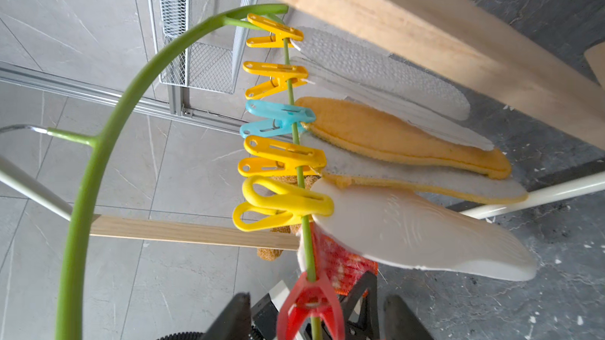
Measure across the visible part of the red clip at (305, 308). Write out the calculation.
Physical span ~ 3.3 cm
Edges: (280, 311), (340, 306)
Span in the image = sqrt((340 - 280)**2 + (311 - 306)**2) = 60 px
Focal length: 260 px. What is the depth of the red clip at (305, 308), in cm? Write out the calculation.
Depth = focal length * physical span / span in the image = 260 * 3.3 / 60 = 14.3 cm
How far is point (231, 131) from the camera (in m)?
0.86
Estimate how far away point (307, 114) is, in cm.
19.6
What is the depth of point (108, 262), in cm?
63.8
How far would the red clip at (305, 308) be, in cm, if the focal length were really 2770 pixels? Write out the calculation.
Depth = focal length * physical span / span in the image = 2770 * 3.3 / 60 = 152.3 cm
